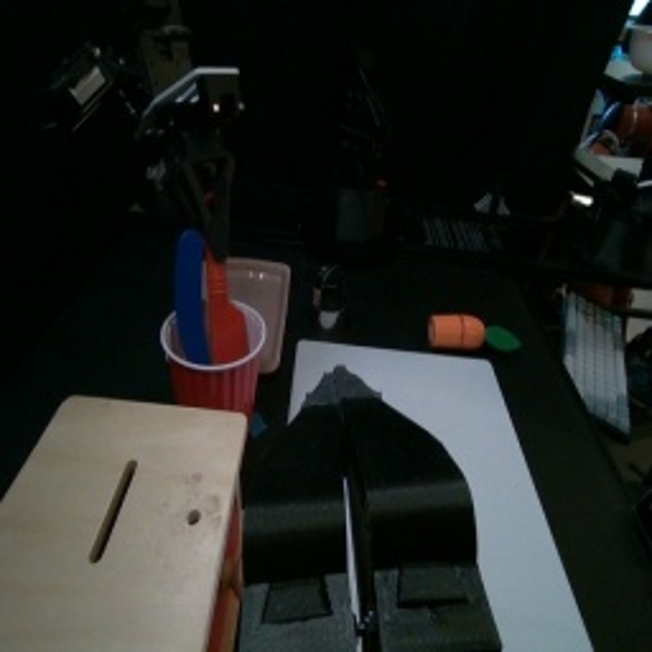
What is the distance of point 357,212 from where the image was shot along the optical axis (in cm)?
72.7
